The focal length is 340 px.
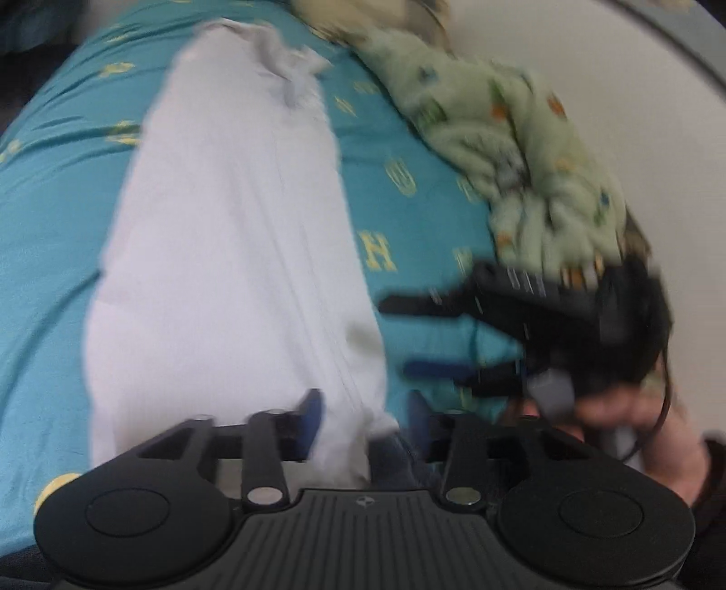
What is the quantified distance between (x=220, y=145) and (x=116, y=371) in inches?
9.95

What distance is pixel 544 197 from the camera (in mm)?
592

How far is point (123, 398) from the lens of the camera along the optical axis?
0.560 ft

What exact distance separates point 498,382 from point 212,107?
432mm

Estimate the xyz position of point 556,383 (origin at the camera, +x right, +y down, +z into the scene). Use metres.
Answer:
(0.126, 0.045, 0.196)

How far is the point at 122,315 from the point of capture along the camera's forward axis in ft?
0.63

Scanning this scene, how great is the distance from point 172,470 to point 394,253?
0.36 m

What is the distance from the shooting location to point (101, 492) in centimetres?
4.7

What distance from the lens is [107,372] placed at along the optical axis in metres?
0.17

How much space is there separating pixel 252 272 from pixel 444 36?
51.25 inches

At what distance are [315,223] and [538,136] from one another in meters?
0.54

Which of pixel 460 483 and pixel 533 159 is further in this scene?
pixel 533 159

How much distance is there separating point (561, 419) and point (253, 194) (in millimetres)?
319

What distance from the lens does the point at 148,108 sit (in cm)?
27.5

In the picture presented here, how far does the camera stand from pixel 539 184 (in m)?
0.60

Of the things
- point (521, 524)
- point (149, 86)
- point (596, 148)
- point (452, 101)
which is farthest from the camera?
point (596, 148)

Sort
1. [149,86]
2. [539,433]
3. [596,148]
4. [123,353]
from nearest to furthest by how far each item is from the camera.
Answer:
[539,433] < [123,353] < [149,86] < [596,148]

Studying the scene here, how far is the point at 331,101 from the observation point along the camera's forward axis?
0.51m

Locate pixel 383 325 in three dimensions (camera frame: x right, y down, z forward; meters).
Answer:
(0.016, 0.010, 0.325)

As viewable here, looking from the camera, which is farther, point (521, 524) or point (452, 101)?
point (452, 101)

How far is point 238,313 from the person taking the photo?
242 millimetres

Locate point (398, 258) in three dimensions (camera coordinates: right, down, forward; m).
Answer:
(0.038, -0.068, 0.395)

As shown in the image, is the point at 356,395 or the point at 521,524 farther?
the point at 356,395
